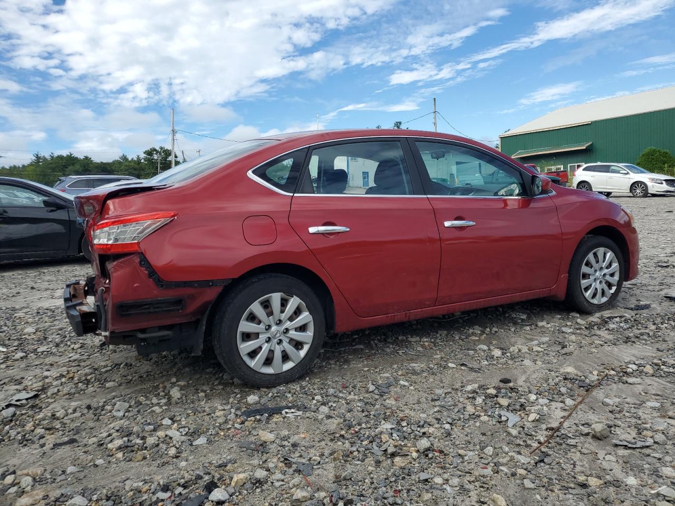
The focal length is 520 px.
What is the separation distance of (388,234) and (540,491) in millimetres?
1841

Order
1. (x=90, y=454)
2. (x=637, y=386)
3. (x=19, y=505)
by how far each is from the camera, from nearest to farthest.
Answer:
(x=19, y=505) → (x=90, y=454) → (x=637, y=386)

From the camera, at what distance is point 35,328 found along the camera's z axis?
16.0 ft

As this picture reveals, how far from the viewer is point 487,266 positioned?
4070 mm

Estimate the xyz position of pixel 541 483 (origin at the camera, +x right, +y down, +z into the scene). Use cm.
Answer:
(92, 104, 235)

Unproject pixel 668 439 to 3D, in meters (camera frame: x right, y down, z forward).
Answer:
(1.68, 0.94, 2.64)

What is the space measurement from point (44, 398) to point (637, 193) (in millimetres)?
23931

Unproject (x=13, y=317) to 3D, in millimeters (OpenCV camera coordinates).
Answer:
(-3268, 653, 5273)

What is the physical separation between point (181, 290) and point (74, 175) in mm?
15815

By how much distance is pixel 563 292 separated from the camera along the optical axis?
461 centimetres

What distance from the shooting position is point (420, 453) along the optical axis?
2.61m

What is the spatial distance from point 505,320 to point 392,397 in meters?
1.93

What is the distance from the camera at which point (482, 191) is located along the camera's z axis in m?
4.22

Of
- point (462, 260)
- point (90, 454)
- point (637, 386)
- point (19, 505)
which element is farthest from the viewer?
point (462, 260)

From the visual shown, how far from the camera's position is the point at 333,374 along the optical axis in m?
3.60

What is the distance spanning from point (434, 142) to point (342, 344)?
5.77 feet

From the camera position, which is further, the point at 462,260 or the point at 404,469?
the point at 462,260

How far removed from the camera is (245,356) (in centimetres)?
322

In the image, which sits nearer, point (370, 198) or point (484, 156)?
point (370, 198)

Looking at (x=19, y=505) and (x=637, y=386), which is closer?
(x=19, y=505)

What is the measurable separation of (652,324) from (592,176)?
825 inches

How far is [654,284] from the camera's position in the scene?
577 cm

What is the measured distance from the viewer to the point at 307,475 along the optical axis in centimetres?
244
